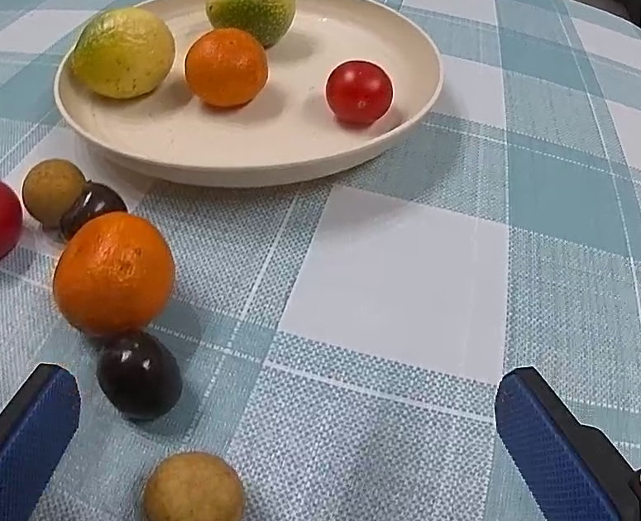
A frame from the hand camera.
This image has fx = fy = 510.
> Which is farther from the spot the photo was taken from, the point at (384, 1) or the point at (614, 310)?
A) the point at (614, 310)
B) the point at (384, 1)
B)
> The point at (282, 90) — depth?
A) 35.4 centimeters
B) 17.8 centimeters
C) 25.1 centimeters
C)
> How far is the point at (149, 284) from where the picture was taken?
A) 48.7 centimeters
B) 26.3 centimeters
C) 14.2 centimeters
C)
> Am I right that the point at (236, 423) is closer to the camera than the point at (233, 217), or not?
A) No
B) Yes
B)
